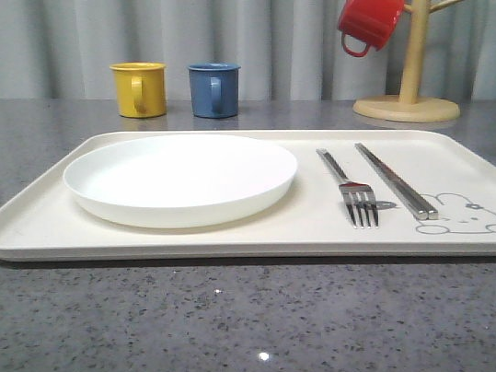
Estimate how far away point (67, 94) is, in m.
0.838
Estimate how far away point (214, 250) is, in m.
0.261
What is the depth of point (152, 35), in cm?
80.2
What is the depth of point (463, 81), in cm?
81.2
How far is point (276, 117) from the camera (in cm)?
84.5
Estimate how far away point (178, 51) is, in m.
0.737
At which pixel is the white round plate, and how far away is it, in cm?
(101, 180), 38.7 cm
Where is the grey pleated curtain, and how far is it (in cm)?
(19, 49), 74.2 cm
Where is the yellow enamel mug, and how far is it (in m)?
(140, 88), 0.604 m
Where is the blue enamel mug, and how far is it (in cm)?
(213, 85), 60.3 cm
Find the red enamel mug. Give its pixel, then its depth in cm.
(363, 25), 60.8 cm
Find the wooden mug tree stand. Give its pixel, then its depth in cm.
(405, 107), 66.2 cm
